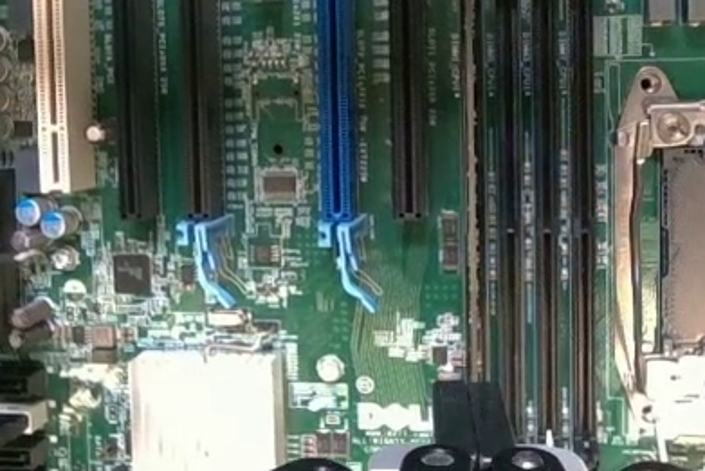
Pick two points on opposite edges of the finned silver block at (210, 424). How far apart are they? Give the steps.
Physical size ≈ 4.6 cm
Opposite edges: (131, 427), (286, 423)
Size in pixels = √((286 - 131)² + (427 - 423)²) = 155 px
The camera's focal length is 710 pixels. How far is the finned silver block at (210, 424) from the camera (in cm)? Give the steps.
Distance = focal length · physical size / size in pixels = 710 · 4.6 / 155 = 21.1 cm
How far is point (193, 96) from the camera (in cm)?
20.6
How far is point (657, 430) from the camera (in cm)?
19.2
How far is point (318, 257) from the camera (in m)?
0.213
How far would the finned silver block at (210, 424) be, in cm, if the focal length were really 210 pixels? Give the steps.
Distance = focal length · physical size / size in pixels = 210 · 4.6 / 155 = 6.2 cm
